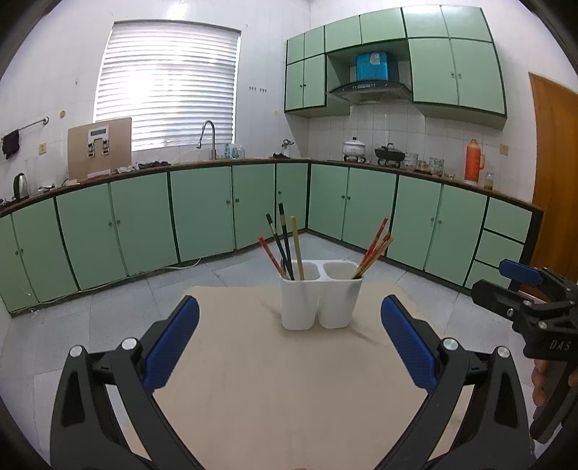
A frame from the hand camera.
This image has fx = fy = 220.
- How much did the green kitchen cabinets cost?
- The photo can't tell me what the cabinets cost.
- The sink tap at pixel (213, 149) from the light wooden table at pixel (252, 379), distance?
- about 1.99 metres
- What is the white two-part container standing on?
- It is standing on the pale table in the middle of the room.
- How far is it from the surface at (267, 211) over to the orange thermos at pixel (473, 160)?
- about 1.78 metres
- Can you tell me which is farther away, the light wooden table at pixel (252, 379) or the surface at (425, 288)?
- the surface at (425, 288)
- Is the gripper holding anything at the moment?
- No, its fingers look empty and aren't holding anything.
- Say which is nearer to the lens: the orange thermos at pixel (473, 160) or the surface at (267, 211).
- the orange thermos at pixel (473, 160)
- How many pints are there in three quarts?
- Six pints.
